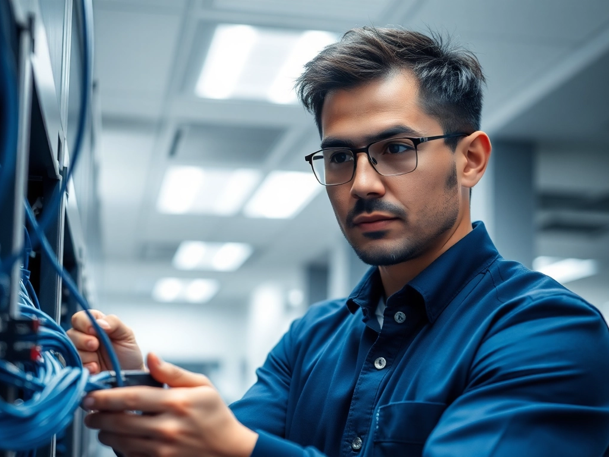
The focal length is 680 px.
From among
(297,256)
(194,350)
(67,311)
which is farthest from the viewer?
(194,350)

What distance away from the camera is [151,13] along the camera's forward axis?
232cm

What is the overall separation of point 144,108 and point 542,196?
266cm

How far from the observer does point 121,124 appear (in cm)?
335

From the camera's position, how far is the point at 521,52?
8.67 ft

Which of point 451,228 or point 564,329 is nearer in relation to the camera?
point 564,329

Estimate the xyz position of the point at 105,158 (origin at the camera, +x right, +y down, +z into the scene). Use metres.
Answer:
(-1.13, -0.40, 3.86)

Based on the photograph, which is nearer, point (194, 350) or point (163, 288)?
point (163, 288)

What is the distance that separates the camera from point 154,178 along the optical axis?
426 centimetres

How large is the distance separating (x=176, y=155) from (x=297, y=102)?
103cm

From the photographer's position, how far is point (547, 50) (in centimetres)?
263

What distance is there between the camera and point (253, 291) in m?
9.56

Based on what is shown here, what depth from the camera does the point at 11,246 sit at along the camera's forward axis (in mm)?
550

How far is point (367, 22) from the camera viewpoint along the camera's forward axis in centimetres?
241

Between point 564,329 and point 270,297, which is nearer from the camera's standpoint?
point 564,329

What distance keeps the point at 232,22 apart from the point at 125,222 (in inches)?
131

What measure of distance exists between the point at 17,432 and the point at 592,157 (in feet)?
12.2

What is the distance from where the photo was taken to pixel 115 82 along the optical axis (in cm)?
289

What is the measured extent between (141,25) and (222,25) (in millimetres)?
288

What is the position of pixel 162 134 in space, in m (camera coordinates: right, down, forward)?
(-0.74, -0.49, 3.51)

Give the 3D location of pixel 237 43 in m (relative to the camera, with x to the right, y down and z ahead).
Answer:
(-0.25, -0.70, 2.57)

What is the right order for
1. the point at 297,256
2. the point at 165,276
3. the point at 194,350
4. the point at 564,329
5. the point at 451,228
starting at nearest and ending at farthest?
1. the point at 564,329
2. the point at 451,228
3. the point at 297,256
4. the point at 165,276
5. the point at 194,350

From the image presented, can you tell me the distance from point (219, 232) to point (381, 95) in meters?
4.80
